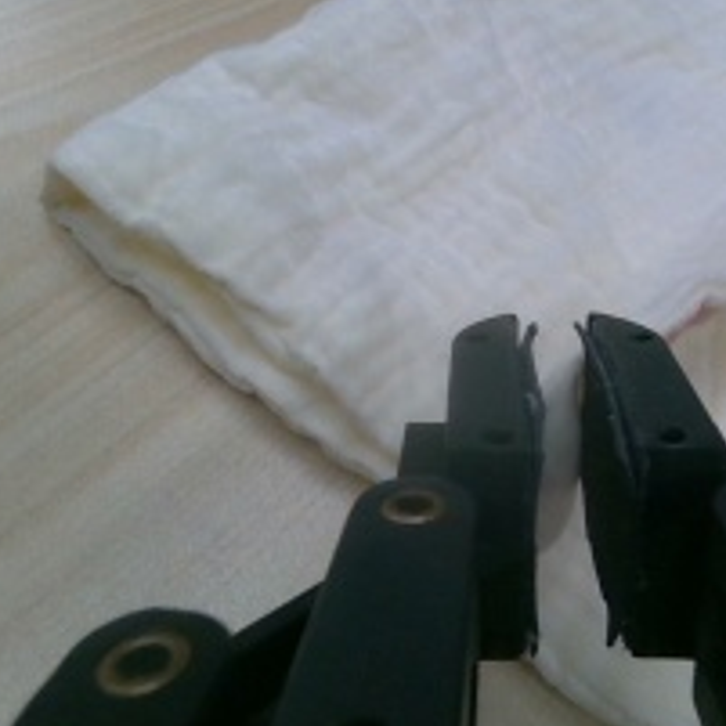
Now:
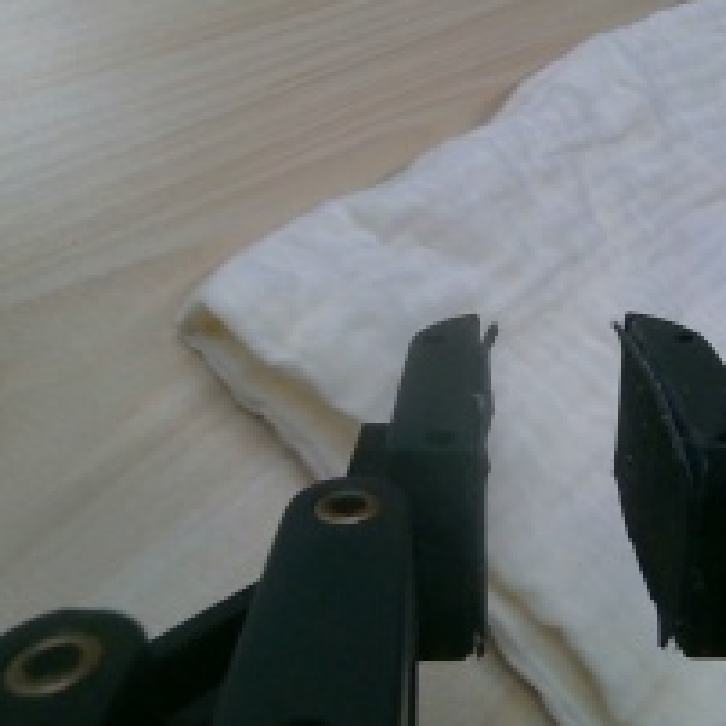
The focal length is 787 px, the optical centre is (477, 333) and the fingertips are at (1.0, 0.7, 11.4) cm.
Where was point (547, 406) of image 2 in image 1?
[448, 263]
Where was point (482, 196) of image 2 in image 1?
[375, 46]
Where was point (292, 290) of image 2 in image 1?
[155, 147]
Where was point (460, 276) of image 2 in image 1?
[352, 131]
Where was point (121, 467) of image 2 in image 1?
out of view
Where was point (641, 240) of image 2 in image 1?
[560, 93]
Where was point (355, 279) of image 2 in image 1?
[229, 135]
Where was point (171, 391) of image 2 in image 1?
[34, 269]
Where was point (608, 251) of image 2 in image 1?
[522, 104]
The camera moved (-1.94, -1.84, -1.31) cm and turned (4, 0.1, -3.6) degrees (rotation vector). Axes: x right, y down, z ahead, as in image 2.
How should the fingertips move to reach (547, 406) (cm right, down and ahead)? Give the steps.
In image 1: (448, 263)
Lens distortion: small
Without the rotation = (448, 263) rotated by (-4, -0.1, 3.6) degrees = (449, 316)
Shift in x = 449 − 547 = -98 px
Pixels from centre = 449 − 477 = -28 px
Depth = (focal length × move right − pixels from centre × move ahead) ÷ shift = (787 × (-1.94) − (-28) × (-1.31)) ÷ (-98) = (-1526.78 − 36.68) ÷ (-98) = -1563.46 ÷ (-98) = 16.0 cm
Right of the camera = (x − centre x) × depth ÷ focal length = (547 − 477) × 16.0 ÷ 787 = 1.4 cm
Down from the camera = (y − centre y) × depth ÷ focal length = (406 − 333) × 16.0 ÷ 787 = 1.5 cm
Offset = (right, down, depth) − fingertips = (1.4, 1.5, 16.0) − (1.0, 0.7, 11.4) = (0.4, 0.8, 4.6) cm
If I closed now, would that point be between the fingertips? no
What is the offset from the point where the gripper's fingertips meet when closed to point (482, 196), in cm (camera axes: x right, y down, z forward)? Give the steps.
In image 1: (375, 46)
Lens distortion: small
Without the rotation = (375, 46) rotated by (-4, -0.1, 3.6) degrees = (392, 101)
Shift in y = 101 − 196 = -95 px
Pixels from centre = 101 − 333 = -232 px
Depth = (focal length × move down − pixels from centre × move ahead) ÷ shift = (787 × (-1.84) − (-232) × (-1.31)) ÷ (-95) = (-1448.08 − 303.92) ÷ (-95) = -1752 ÷ (-95) = 18.4 cm
Right of the camera = (x − centre x) × depth ÷ focal length = (482 − 477) × 18.4 ÷ 787 = 0.1 cm
Down from the camera = (y − centre y) × depth ÷ focal length = (196 − 333) × 18.4 ÷ 787 = -3.2 cm
Offset = (right, down, depth) − fingertips = (0.1, -3.2, 18.4) − (1.0, 0.7, 11.4) = (-0.9, -3.9, 7.0) cm
If I closed now, would that point be between the fingertips? no
